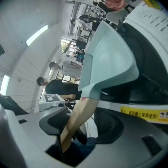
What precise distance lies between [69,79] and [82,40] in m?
3.887

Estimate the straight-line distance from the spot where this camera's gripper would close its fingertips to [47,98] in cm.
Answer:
13.3

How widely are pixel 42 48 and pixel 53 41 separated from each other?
1.079 metres

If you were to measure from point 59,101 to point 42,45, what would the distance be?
9.867 feet

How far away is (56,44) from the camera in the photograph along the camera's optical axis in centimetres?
272.2

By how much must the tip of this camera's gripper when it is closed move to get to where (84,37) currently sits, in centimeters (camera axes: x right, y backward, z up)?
(6.0, -168.4, 220.3)

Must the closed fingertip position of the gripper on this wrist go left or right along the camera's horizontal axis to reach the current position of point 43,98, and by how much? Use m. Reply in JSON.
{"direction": "left", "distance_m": 0.137}

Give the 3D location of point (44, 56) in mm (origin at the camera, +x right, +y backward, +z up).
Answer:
(-2214, -2078, 1595)

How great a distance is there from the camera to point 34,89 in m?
2.012

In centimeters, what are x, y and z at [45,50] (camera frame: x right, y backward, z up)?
(-208.4, -193.4, 185.4)

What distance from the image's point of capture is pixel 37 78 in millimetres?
2100

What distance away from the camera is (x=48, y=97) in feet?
0.568

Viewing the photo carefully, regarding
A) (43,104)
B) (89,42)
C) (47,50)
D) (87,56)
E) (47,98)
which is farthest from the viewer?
(47,50)

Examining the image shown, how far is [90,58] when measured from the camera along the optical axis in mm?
213

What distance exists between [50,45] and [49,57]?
777 mm

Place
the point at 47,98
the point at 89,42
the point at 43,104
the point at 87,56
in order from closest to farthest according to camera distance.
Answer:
the point at 43,104, the point at 47,98, the point at 87,56, the point at 89,42

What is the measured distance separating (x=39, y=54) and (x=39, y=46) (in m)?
0.416

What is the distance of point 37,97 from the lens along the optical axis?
84.88 inches

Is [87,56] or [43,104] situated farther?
[87,56]

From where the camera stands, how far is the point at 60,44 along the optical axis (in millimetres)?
2978

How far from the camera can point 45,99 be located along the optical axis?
149 millimetres

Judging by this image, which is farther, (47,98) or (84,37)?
(84,37)

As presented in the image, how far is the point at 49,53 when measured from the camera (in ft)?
8.060

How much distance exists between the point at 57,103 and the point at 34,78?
299.4 centimetres

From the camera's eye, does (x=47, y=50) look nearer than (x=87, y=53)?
No

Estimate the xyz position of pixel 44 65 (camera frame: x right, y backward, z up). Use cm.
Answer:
(-244.3, -242.9, 117.7)
